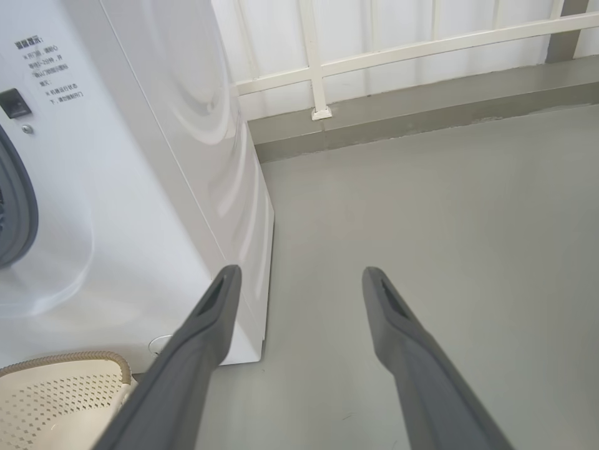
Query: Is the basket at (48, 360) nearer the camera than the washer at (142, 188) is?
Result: no
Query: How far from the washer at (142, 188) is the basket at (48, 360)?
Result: 35.7 cm
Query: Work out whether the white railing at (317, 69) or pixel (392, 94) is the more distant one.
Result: pixel (392, 94)
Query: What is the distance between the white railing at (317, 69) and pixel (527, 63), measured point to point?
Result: 71.8 cm
